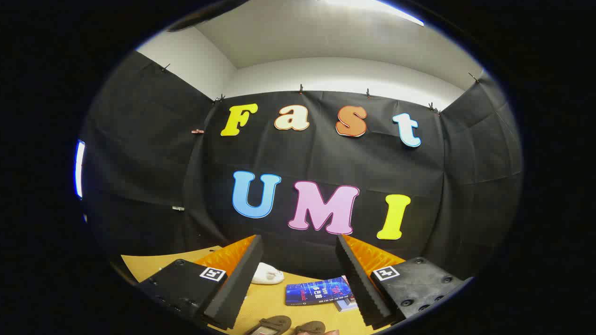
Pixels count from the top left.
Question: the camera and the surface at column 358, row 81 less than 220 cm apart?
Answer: Yep

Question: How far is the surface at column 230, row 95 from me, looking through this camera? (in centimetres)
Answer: Roughly 143.2 cm

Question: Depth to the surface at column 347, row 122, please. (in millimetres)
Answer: Roughly 880 mm

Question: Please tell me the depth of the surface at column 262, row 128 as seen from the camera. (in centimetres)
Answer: Roughly 100.6 cm

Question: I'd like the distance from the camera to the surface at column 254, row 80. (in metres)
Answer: Roughly 1.406 m

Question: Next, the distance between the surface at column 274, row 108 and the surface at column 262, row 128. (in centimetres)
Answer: Roughly 19.3 cm

